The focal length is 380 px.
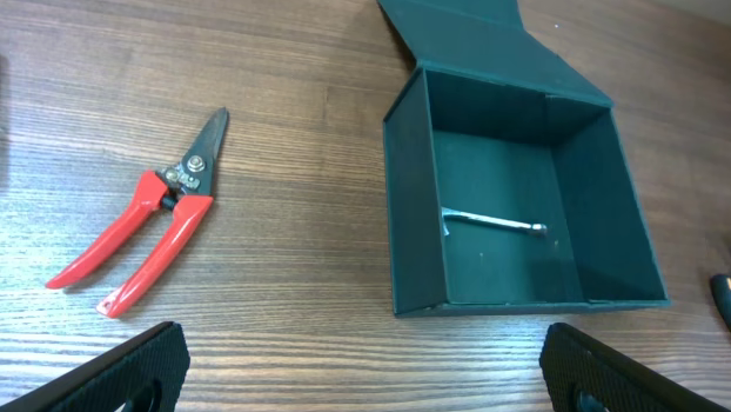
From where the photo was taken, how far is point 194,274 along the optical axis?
0.27 m

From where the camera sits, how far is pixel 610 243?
0.34 m

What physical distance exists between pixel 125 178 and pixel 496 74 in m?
0.30

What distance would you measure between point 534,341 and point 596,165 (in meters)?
0.17

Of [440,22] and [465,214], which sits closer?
[465,214]

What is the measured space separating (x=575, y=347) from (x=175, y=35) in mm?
364

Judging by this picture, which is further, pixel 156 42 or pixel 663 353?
pixel 663 353

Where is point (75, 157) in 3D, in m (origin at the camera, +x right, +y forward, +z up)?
(-0.204, 0.267, 0.034)

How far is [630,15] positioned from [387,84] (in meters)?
0.46

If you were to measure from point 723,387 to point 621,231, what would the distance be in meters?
0.22

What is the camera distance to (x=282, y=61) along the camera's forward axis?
13.73 inches

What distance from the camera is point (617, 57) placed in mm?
520

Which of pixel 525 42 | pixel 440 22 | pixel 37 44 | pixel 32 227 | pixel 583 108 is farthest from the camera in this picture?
pixel 525 42

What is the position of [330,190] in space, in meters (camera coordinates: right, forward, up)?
(-0.029, 0.319, 0.013)

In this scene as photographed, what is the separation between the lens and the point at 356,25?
392mm

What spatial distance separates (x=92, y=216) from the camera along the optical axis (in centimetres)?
25.8

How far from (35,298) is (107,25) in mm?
218

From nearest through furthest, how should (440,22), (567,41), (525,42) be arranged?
1. (440,22)
2. (525,42)
3. (567,41)

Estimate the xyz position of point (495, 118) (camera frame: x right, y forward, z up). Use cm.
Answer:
(12.3, 36.1, 8.3)

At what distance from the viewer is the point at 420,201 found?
276mm

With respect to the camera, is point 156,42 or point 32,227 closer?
point 32,227

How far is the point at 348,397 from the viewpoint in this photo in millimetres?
269

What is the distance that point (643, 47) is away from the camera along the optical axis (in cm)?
54.9
